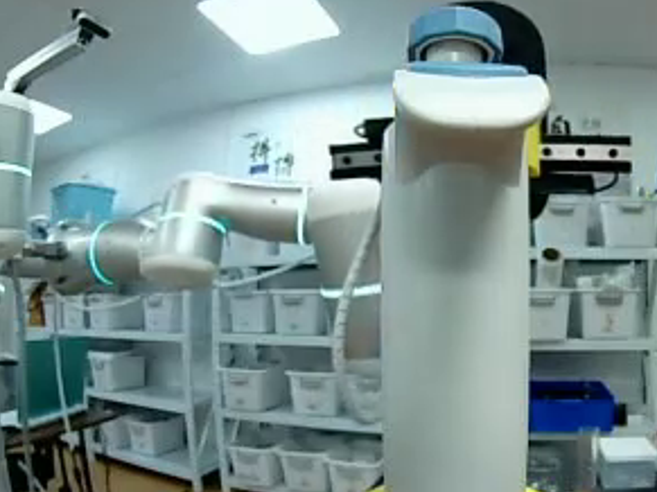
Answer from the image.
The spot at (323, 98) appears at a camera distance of 322 centimetres.
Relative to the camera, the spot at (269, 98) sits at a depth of 343 centimetres.
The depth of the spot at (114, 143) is 418 centimetres.
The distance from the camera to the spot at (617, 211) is 186 centimetres.
